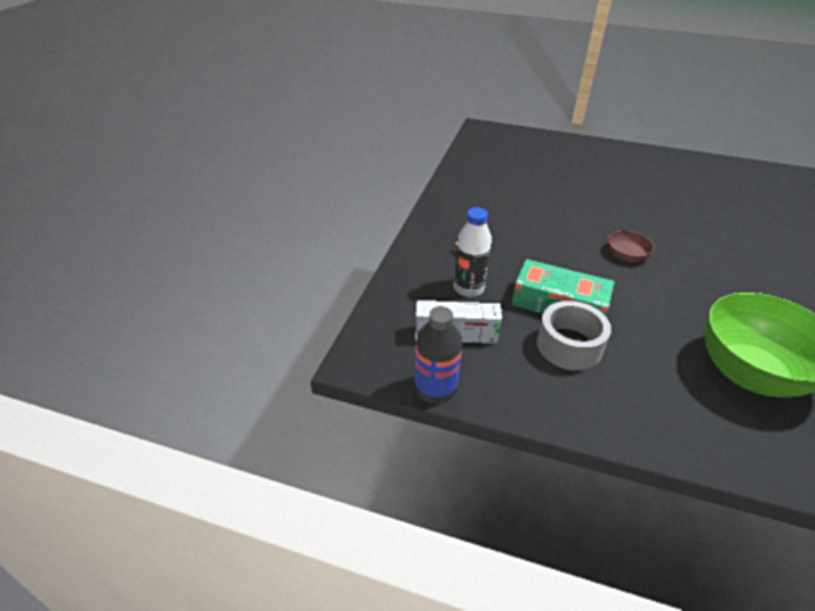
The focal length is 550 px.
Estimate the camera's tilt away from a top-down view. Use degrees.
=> around 48°
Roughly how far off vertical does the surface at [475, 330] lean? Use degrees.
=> around 0°
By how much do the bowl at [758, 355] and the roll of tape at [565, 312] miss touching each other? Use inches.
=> around 5 inches
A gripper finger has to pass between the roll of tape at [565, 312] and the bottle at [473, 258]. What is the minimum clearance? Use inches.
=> around 5 inches
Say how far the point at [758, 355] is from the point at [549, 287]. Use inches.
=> around 13 inches
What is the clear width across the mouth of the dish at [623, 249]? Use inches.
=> around 3 inches
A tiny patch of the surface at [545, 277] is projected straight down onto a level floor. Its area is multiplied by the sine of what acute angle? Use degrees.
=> around 90°
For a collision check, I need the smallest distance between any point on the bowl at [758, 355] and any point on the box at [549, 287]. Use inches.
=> around 5 inches
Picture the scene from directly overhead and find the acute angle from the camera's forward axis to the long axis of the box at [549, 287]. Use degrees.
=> around 68°
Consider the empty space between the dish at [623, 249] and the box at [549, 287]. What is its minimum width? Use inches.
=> around 5 inches
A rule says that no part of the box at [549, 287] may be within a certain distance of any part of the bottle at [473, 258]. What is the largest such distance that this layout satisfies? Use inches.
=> around 2 inches
